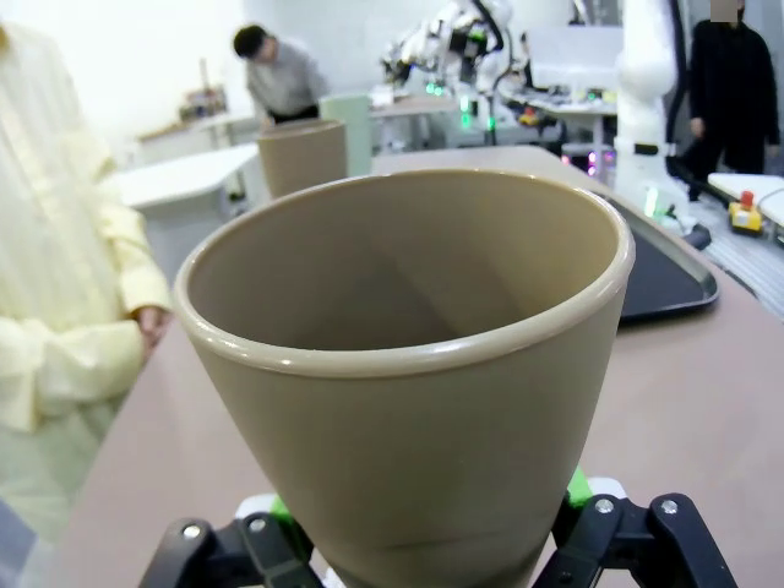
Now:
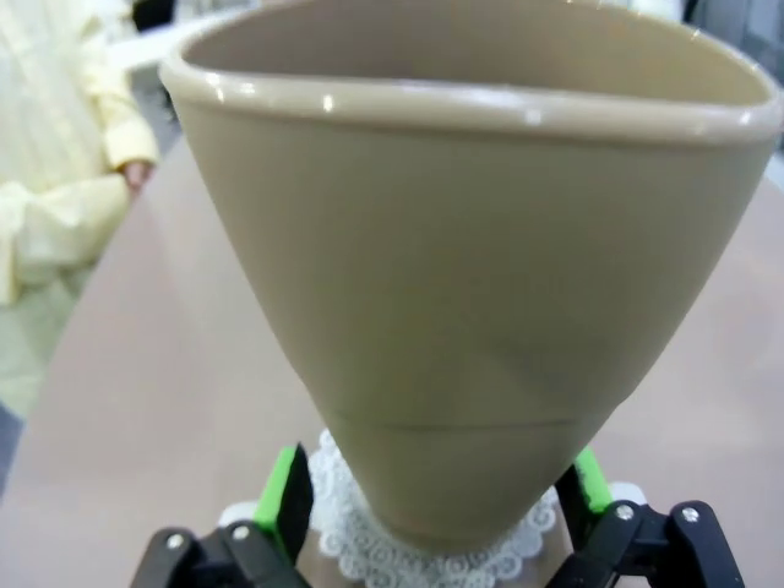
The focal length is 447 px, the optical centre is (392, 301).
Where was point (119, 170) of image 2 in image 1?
[133, 316]
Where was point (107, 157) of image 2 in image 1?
[122, 302]
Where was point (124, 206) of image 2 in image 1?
[138, 354]
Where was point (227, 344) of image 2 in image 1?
[231, 505]
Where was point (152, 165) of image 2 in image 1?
[165, 312]
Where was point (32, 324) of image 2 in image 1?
[50, 450]
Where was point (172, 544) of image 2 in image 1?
on the gripper
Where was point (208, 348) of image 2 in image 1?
[215, 507]
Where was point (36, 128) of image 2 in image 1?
[55, 268]
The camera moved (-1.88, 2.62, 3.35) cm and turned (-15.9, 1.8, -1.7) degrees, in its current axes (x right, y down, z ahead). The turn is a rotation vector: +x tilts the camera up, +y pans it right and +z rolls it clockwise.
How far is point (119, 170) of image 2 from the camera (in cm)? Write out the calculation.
Match in image 1: (133, 316)
Lens distortion: too large to triangulate
Estimated depth: about 46.2 cm
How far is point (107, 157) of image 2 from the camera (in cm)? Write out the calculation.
Match in image 1: (122, 302)
Lens distortion: too large to triangulate
Estimated depth: about 45.9 cm
